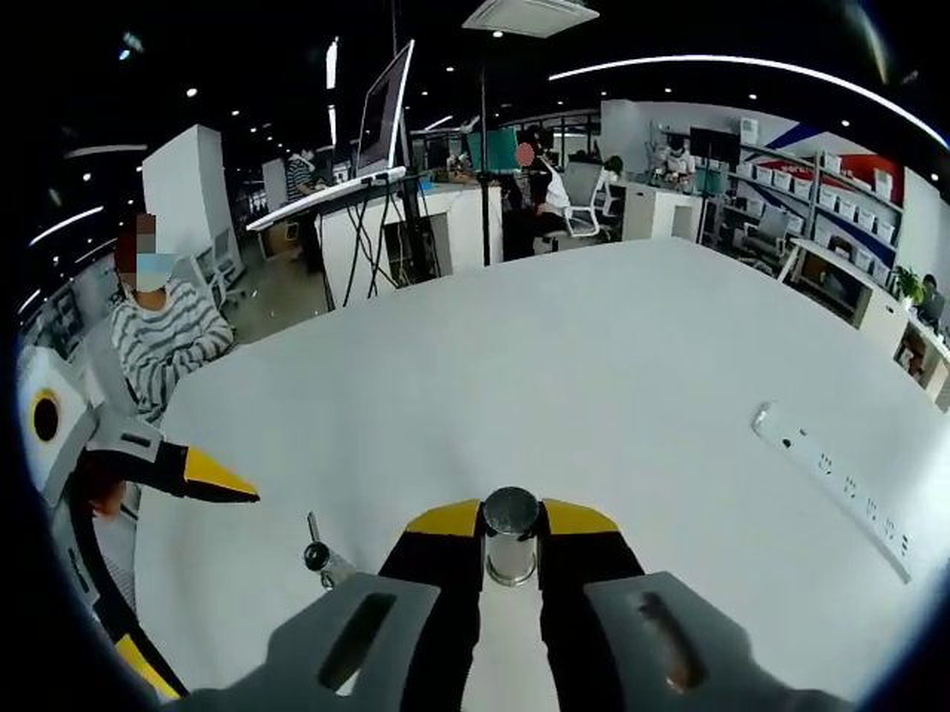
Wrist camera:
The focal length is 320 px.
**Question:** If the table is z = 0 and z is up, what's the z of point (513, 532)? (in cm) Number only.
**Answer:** 7.4

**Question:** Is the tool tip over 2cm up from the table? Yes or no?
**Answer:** Yes

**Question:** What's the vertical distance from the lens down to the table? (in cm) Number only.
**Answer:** 17.7

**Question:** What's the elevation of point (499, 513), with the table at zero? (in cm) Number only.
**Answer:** 7.4

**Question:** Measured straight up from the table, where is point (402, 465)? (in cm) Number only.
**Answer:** 0.0

